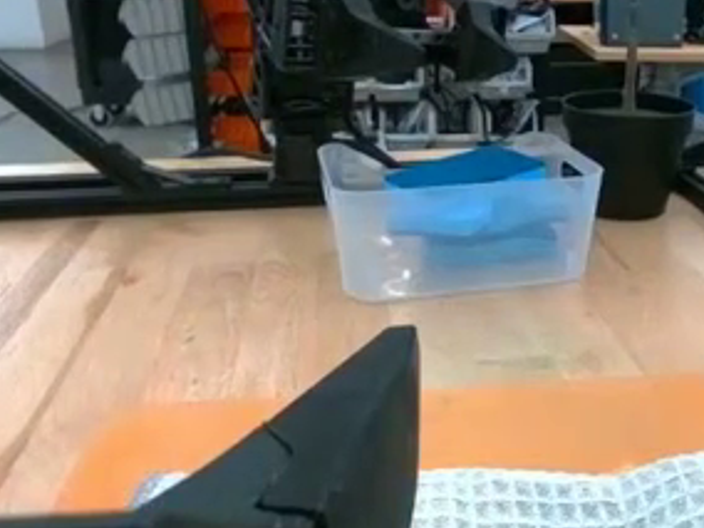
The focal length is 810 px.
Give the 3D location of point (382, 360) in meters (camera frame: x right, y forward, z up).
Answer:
(0.004, 0.094, -0.011)

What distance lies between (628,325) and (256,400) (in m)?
0.236

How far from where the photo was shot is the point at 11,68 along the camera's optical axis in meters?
0.727

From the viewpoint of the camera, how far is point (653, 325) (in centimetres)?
50.1

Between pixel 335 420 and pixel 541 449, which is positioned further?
pixel 541 449

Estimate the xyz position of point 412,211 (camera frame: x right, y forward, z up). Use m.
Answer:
(0.041, 0.523, 0.034)

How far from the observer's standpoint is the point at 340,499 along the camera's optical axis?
0.067 meters

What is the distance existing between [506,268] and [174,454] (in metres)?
0.255

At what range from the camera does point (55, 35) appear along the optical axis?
218.38 inches

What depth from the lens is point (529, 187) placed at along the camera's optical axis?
0.531 metres

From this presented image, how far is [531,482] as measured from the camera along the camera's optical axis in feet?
0.807

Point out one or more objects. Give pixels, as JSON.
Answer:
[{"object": "small clear bin", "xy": [462, 209]}]

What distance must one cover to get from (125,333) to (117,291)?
0.071m

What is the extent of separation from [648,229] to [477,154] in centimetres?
17.9

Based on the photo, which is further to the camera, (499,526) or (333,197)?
(333,197)

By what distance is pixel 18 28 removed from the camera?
5.359 meters

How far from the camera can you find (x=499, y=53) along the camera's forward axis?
53.3 cm

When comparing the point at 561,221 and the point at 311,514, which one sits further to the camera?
the point at 561,221
